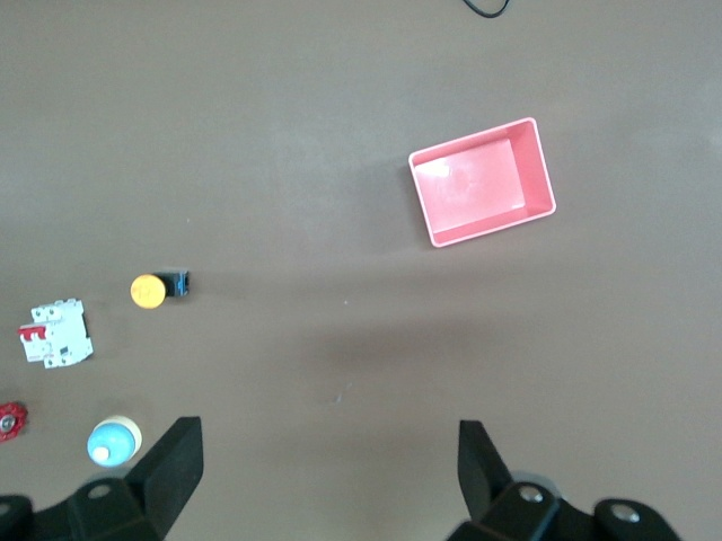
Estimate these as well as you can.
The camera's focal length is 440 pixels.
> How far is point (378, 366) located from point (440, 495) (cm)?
21.0 cm
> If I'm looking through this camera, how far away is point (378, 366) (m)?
About 0.588 m from the camera.
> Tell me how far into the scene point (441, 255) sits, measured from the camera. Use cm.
About 56.5 cm from the camera.
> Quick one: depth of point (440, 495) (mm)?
614 mm.
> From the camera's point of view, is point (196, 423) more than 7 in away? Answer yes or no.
no
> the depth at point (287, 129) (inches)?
Looks like 21.4 in.
